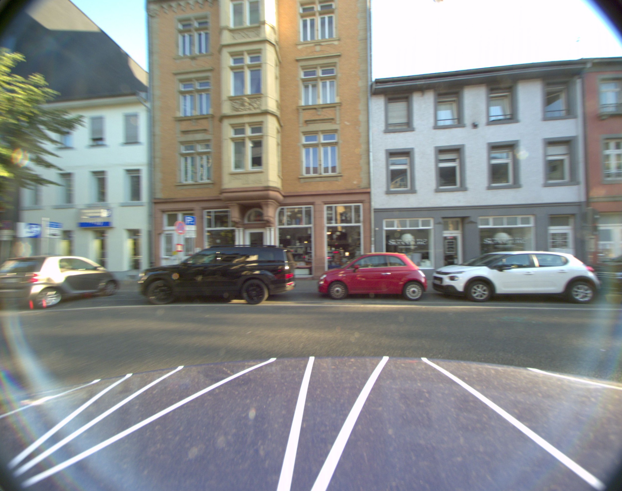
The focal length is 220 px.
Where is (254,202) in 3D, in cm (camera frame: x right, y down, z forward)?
(-275, -214, 1033)

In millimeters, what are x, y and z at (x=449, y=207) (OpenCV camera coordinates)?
(6561, -1939, 10427)

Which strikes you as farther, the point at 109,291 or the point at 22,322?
the point at 109,291

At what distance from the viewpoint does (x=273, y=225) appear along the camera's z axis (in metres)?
11.2

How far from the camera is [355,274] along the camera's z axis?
22.6 ft

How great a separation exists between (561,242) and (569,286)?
705cm

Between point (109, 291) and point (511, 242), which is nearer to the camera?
point (109, 291)

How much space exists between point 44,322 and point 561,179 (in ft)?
65.5

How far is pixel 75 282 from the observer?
7170mm

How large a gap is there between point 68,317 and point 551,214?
716 inches

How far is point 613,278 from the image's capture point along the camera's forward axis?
6061 millimetres

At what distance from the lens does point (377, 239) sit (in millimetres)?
10765

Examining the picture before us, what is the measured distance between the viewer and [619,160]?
1002cm

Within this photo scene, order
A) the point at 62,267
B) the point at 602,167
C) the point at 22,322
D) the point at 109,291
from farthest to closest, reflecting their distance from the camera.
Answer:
the point at 602,167 > the point at 109,291 > the point at 62,267 > the point at 22,322

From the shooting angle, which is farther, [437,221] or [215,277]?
[437,221]

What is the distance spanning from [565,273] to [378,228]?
20.5ft

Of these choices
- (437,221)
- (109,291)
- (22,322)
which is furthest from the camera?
(437,221)

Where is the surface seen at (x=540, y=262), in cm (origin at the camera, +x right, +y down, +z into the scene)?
(752, 47, 720)

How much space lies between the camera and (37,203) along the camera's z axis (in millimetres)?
13199

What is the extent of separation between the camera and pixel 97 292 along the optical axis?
779 cm

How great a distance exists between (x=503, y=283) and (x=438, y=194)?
5585 millimetres

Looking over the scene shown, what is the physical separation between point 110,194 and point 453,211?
60.2 ft

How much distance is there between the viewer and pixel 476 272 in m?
6.37
